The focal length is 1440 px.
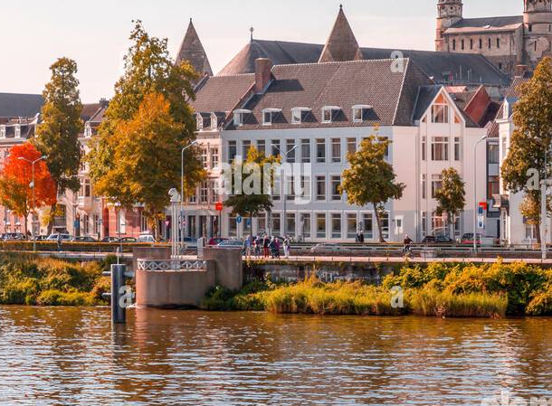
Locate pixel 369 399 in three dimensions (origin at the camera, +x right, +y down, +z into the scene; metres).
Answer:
(2.91, 6.11, 44.76)

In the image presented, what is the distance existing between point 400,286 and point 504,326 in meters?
9.90

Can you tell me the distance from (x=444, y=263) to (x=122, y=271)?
1755 cm

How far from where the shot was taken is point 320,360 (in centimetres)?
5532

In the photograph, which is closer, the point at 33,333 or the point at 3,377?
the point at 3,377

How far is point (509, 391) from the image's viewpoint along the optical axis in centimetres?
4559

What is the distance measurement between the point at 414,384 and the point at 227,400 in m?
7.16

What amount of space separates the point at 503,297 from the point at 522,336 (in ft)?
35.3

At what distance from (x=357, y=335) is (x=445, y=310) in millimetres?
10563

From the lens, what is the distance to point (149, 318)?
249 feet

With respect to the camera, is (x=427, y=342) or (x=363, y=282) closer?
(x=427, y=342)

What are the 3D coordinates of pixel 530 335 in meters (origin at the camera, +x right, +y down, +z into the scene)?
(11.34, 5.88, 64.16)

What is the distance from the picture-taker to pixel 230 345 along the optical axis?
60783 millimetres

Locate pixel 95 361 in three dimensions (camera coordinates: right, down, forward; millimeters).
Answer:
(-7005, 6146, 55765)

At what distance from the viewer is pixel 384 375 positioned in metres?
50.5

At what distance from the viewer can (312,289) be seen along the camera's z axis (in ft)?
261

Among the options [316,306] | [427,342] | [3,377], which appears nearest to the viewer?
[3,377]

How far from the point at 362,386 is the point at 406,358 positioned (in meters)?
8.44

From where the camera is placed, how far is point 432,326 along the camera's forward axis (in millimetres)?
69749

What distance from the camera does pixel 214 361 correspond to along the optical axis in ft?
180

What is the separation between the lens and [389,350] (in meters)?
59.0

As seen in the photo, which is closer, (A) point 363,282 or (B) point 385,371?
(B) point 385,371

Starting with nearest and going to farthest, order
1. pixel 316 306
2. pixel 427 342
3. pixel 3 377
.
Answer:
1. pixel 3 377
2. pixel 427 342
3. pixel 316 306
